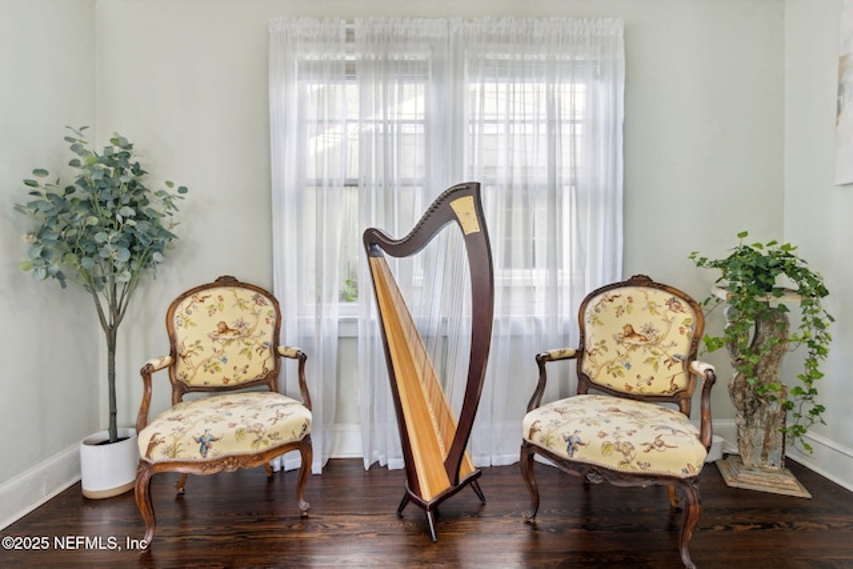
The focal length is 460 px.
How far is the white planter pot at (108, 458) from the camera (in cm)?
220.5
